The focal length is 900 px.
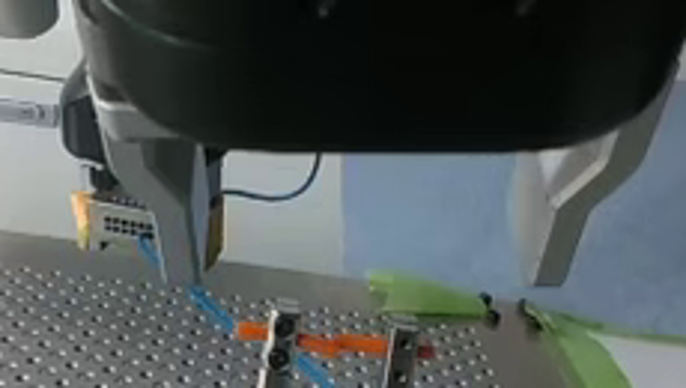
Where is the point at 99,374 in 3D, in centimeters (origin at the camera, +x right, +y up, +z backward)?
(-12.9, -9.6, -47.4)

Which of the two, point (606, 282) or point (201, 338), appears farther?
point (606, 282)

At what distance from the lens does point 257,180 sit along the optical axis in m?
1.087

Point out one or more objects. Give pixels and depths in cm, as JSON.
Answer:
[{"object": "held connector", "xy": [114, 225], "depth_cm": 39.7}]

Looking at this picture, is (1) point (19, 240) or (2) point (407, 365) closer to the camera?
(2) point (407, 365)

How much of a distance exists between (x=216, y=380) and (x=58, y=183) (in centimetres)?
68.6

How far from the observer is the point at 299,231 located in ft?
3.592

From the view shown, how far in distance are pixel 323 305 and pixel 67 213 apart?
602 mm

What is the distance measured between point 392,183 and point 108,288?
402mm

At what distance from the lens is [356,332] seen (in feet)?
1.901

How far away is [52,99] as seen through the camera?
3.527 feet

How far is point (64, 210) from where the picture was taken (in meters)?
1.112

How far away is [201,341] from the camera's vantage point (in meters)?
0.530

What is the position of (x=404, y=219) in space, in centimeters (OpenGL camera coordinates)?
(5.8, -2.4, -85.7)

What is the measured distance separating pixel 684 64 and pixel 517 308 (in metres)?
0.791

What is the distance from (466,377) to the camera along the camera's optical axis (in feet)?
1.778

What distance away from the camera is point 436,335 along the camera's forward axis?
0.597 meters

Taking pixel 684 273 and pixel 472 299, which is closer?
pixel 472 299
